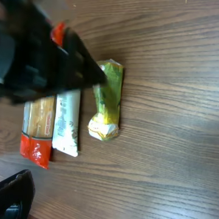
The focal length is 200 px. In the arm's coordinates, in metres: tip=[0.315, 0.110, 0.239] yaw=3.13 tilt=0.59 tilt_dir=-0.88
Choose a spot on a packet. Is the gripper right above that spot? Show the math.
Packet: pixel (107, 100)
Going straight down, the gripper lands at: (189, 131)
Offset right in the image ≈ -0.129 m
Offset up in the image ≈ 0.051 m
Image right, in the arm's axes = (cos(yaw), sin(yaw)) = (cos(3.13), sin(3.13)) = (-1.000, 0.012)
Image up, in the arm's axes = (-sin(yaw), cos(yaw)) = (-0.012, -1.000)
Move = offset right × image right + offset up × image up = -0.129 × (-1.000, 0.012) + 0.051 × (-0.012, -1.000) = (0.128, -0.053) m
Goal = tip + move = (0.315, 0.110) + (0.128, -0.053) = (0.443, 0.057) m
Distance to move = √(0.128² + (-0.053)²) = 0.139 m
Lined up (within 0.02 m)? 0.139 ≥ 0.02, so no
